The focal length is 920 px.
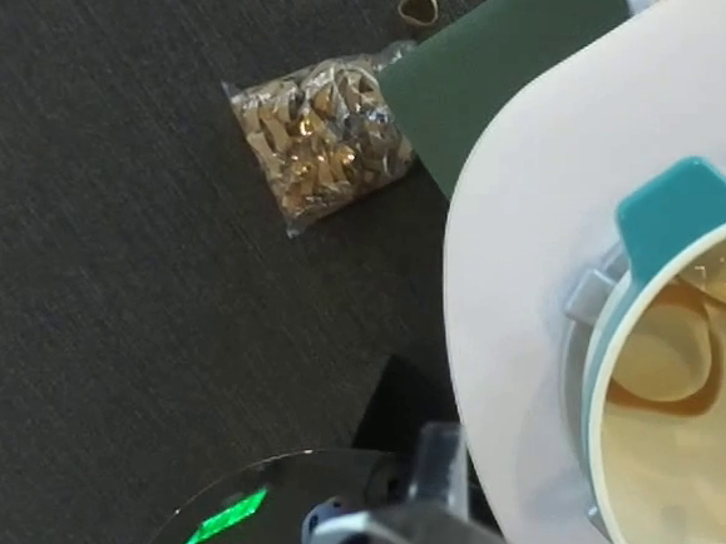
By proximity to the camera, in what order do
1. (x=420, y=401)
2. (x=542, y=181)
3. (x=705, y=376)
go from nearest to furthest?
(x=705, y=376)
(x=542, y=181)
(x=420, y=401)

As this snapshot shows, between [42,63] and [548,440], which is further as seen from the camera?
[42,63]

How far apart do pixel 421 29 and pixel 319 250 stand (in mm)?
297

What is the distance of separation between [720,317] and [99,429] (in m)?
1.134

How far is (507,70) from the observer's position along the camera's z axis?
0.708 metres

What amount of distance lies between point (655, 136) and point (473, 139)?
0.430 metres

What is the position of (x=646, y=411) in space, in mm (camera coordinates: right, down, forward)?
(81, 40, 255)

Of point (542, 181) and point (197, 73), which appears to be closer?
point (542, 181)

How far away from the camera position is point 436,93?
2.371 ft

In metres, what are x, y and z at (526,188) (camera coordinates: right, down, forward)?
(0.054, -0.028, 0.305)

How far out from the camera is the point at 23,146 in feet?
4.009

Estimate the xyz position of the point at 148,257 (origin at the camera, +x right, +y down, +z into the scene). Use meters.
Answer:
(-0.259, -0.016, 1.224)

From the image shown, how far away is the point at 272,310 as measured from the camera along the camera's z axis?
47.74 inches

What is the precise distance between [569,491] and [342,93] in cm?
80.7

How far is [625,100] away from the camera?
11.67 inches

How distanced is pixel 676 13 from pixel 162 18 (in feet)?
3.150

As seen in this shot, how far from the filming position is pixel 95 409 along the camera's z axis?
1273 millimetres

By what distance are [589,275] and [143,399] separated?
41.31 inches

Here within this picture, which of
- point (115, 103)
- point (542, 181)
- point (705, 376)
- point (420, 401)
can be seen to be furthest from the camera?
point (115, 103)

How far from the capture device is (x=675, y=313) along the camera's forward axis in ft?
0.814

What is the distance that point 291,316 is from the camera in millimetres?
1210

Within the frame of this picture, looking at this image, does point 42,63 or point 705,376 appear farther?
point 42,63

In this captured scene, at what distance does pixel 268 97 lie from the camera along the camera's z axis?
1.106 m
